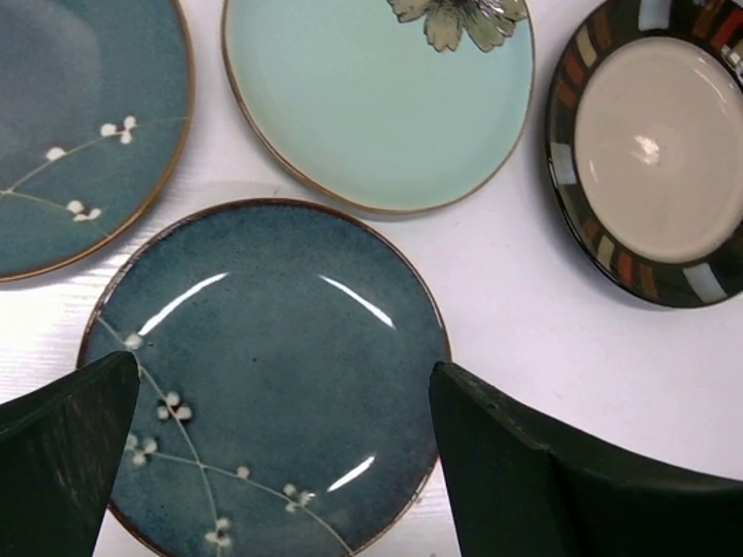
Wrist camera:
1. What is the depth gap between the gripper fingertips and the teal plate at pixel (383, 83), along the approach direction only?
0.234 m
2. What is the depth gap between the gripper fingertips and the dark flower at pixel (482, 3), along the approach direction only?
0.284 m
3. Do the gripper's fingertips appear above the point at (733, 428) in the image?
yes
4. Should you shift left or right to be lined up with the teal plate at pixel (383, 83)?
right
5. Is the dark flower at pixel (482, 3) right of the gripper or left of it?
right
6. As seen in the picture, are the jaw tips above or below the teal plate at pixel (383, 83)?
below
